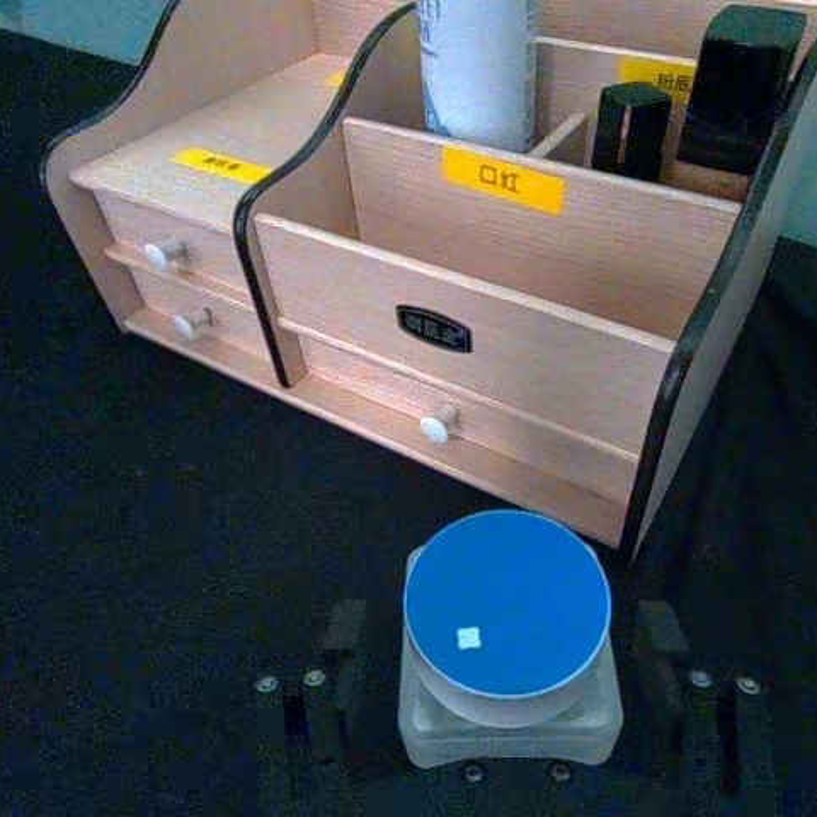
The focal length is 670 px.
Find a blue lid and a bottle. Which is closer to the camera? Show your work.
Blue lid: at (506, 603), depth ≈ 16.7 cm
Bottle: at (477, 41), depth ≈ 23.4 cm
Depths: 16.7 < 23.4
Closer: blue lid
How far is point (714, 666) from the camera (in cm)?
21.4
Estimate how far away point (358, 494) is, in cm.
26.7
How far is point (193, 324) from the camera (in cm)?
30.5
